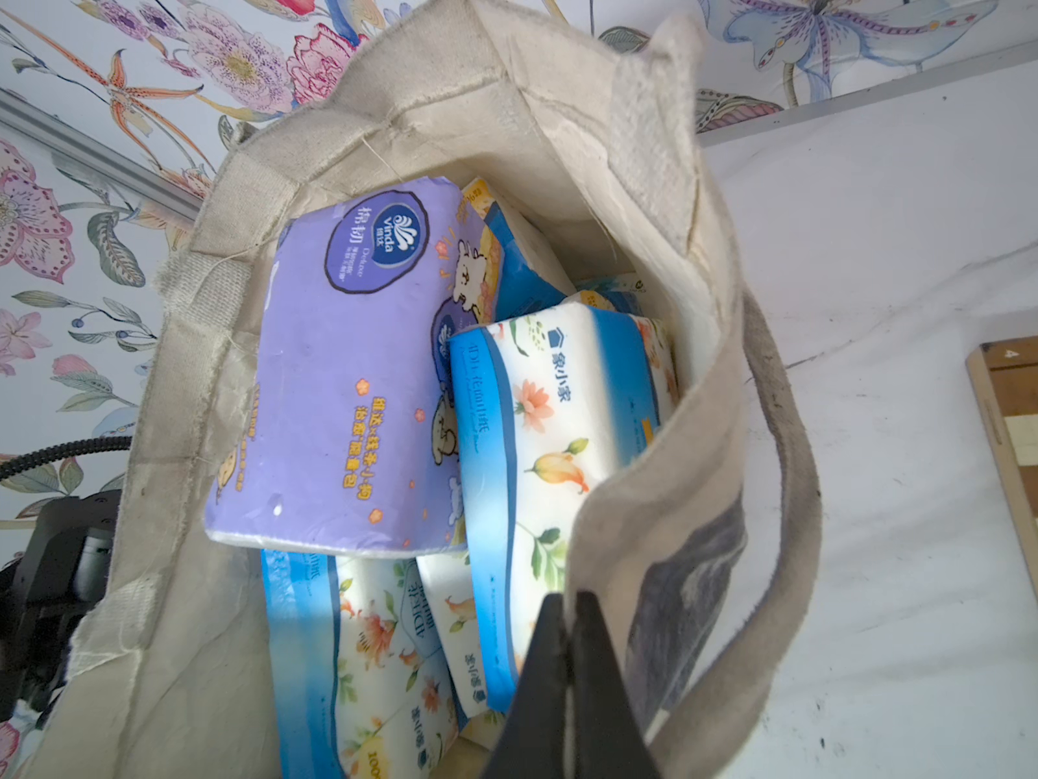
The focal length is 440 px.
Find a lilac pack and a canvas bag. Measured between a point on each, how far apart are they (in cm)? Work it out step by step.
Lilac pack: pixel (341, 472), depth ~ 15.0 cm
Canvas bag: pixel (484, 90), depth ~ 16.6 cm
Offset in the image plane ~ 14.0 cm
Depth offset = 16.6 - 15.0 = 1.6 cm
Total distance = sqrt(offset in the image plane**2 + depth offset**2) = sqrt(14.0**2 + 1.6**2) = 14.1 cm
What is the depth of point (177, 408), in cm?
22.6
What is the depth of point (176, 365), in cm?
22.7
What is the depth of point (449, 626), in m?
0.17
